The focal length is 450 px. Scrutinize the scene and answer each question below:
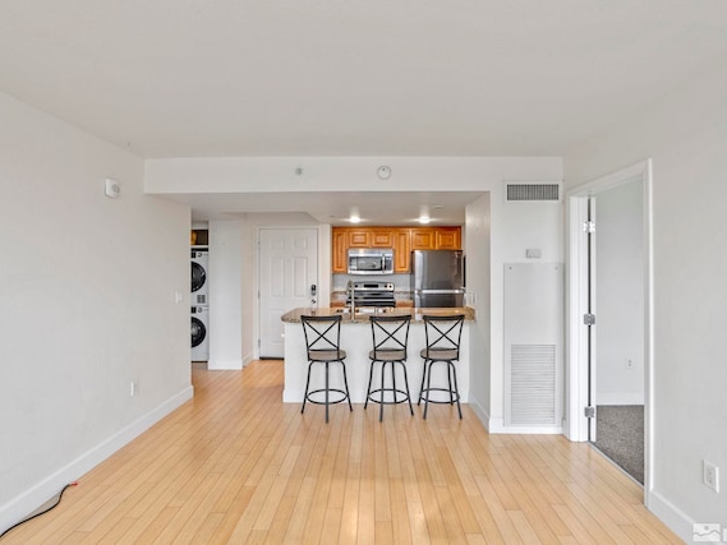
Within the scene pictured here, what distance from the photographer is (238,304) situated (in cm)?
608

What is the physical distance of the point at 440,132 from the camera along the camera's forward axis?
3131 mm

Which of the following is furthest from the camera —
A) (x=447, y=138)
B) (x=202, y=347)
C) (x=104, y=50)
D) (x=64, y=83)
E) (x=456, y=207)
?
(x=202, y=347)

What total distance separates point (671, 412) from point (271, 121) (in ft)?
9.52

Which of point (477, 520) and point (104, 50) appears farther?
point (477, 520)

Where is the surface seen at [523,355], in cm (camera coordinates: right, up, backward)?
(137, -71, -383)

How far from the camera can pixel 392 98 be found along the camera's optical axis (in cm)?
253

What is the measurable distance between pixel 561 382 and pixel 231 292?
4.23m

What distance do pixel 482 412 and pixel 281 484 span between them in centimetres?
204

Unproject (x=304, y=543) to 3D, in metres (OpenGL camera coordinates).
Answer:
(-0.30, -1.38, -2.27)

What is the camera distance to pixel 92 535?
92.5 inches

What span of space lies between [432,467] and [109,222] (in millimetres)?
3022

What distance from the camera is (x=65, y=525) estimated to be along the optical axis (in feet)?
8.05

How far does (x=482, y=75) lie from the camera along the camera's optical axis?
2.24 metres

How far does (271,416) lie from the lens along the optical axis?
13.9 ft

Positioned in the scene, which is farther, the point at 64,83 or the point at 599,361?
the point at 599,361

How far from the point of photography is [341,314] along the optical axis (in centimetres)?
472

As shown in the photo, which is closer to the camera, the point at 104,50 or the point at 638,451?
the point at 104,50

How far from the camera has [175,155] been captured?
149 inches

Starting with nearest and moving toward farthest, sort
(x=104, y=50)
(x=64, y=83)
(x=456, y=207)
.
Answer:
1. (x=104, y=50)
2. (x=64, y=83)
3. (x=456, y=207)

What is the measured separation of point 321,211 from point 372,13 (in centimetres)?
355

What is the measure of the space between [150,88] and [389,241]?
5.19 m

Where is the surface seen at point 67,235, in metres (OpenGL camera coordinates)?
(-1.98, 0.25, -2.96)
